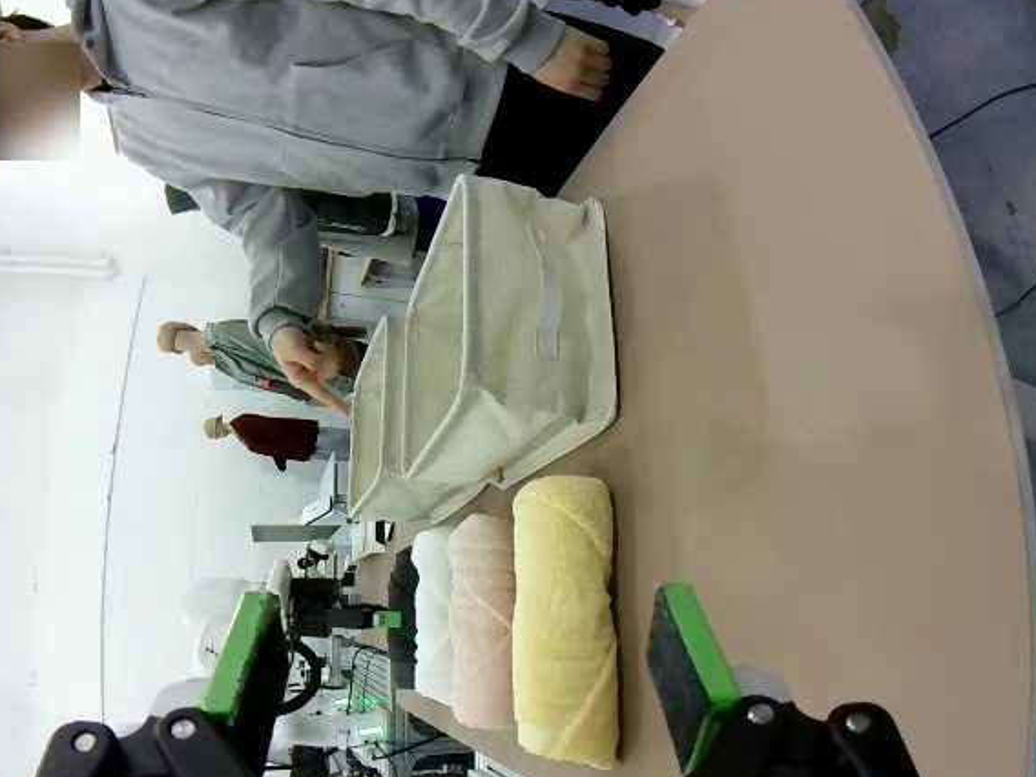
**Question:** How must the beige towel at column 484, row 538 translate in the camera frame (left/right, up/down, forward/back) to arrive where the yellow towel at column 564, row 630 is? Answer in cm. Count right and up and forward as positive.
**Answer:** 5.7, -3.7, -19.4

**Question:** Is the 4 cm finger gap wide enough to fit the yellow towel at column 564, row 630?
**Answer:** nope

